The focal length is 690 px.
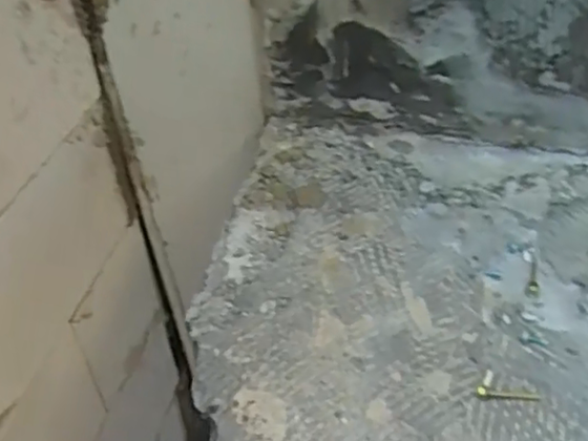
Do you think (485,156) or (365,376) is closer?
(365,376)

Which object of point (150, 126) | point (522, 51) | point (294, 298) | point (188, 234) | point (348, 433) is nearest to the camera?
point (348, 433)

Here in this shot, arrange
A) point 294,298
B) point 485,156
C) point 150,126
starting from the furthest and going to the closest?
point 150,126 → point 485,156 → point 294,298

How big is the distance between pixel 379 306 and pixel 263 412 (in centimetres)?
14.3

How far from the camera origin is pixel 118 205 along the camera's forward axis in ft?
3.16

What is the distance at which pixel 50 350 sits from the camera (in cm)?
82.8

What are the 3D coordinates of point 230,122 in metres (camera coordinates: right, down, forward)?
(-0.079, -0.123, 0.870)

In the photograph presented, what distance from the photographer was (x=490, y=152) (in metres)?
0.77

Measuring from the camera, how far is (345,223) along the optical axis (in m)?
0.70

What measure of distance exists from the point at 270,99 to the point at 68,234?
0.948 feet

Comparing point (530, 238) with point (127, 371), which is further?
point (127, 371)

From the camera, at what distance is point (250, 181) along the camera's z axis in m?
0.75

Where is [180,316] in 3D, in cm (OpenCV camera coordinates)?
(-19.2, 16.2, 117.6)

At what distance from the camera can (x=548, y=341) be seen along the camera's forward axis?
57.1 centimetres

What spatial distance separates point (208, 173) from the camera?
0.93 meters

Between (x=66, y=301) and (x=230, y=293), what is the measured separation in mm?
304

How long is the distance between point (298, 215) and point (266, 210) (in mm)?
36

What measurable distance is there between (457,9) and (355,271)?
0.935ft

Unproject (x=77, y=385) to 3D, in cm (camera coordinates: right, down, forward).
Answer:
(-27.7, 21.2, 89.7)

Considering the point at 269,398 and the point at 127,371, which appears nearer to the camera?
the point at 269,398

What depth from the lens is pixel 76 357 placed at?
89.0 cm

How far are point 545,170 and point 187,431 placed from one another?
853 mm

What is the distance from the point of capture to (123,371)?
102.2 cm
